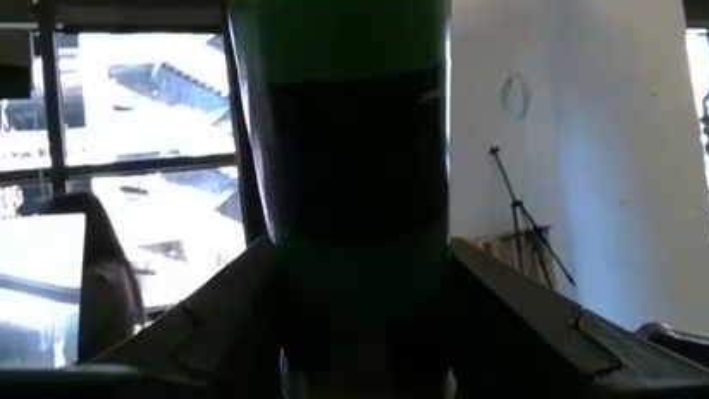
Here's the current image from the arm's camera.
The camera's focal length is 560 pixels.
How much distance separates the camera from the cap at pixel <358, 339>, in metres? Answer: Looks like 0.090 m.
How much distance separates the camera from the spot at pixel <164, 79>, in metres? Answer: Looks like 3.132 m.
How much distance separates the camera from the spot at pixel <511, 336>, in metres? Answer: Looks like 0.076 m.
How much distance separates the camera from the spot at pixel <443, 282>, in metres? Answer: Looks like 0.094 m.
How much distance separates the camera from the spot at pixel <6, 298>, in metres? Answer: Looks like 0.812 m.
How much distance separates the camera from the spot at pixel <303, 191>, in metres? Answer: Looks like 0.082 m.
